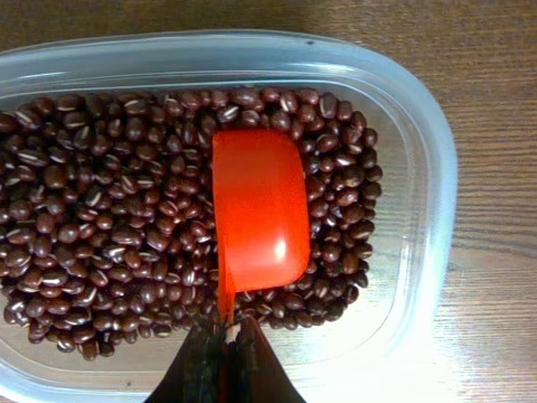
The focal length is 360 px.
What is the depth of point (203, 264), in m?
0.131
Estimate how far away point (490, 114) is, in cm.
16.5
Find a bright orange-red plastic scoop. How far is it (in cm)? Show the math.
Pixel: (260, 188)
Opposite edges: (257, 130), (264, 288)
Size in pixels = sqrt((264 - 257)^2 + (288 - 130)^2) = 158 px
True size ≈ 5.2 cm
Depth = focal length * true size / size in pixels = 360 * 5.2 / 158 = 11.8 cm
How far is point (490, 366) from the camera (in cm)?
21.1
